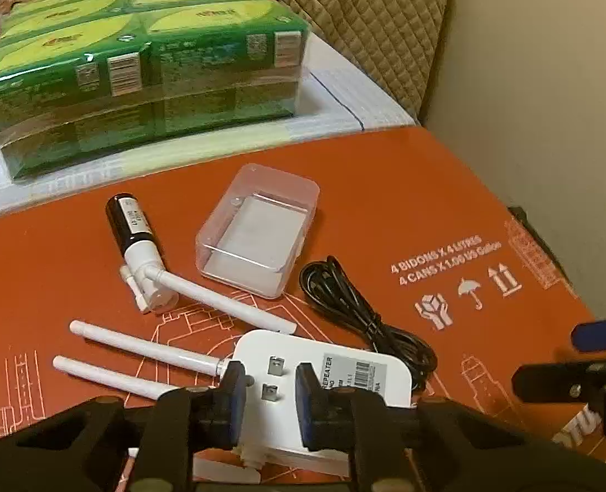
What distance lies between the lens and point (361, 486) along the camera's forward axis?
0.198 feet

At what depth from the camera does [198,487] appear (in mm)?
58

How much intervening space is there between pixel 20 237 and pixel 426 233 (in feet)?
1.002

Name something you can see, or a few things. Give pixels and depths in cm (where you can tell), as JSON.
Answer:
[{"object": "clear plastic box", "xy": [258, 229]}, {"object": "white Wi-Fi repeater", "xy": [330, 378]}, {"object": "black-and-white spray bottle", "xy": [136, 246], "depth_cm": 23.5}]

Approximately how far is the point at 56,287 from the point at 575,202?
0.864 metres

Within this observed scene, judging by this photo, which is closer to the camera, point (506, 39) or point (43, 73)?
point (43, 73)

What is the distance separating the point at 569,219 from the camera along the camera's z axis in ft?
2.390

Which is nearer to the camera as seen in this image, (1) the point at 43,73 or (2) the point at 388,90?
(1) the point at 43,73

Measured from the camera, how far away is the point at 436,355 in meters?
0.225

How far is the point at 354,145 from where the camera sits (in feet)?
1.212

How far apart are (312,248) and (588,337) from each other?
0.619 feet

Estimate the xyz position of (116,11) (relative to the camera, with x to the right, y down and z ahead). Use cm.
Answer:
(-16.4, -21.7, 30.4)

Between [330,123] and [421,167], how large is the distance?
3.75 inches

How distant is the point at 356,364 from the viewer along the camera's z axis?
0.595 feet

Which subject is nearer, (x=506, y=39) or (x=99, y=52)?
(x=99, y=52)

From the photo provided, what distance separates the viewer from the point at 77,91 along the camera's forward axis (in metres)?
0.256

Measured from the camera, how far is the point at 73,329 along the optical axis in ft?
0.669

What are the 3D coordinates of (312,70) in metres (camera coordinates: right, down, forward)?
(0.013, -0.208, 0.458)
